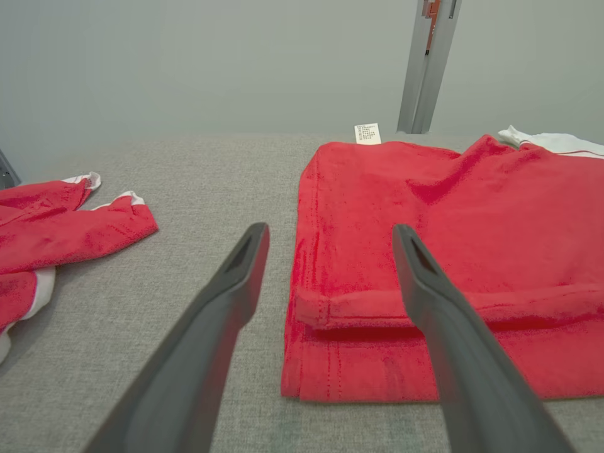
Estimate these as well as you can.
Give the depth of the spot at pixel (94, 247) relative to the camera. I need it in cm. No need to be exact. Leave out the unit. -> 22
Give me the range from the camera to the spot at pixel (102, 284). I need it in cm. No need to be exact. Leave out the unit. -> 21
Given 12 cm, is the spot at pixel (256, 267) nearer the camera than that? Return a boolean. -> True
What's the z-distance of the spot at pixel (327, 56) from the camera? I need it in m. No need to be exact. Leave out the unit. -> 0.58
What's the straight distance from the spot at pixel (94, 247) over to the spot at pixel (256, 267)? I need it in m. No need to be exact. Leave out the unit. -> 0.18
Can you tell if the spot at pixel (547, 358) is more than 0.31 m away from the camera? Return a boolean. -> False
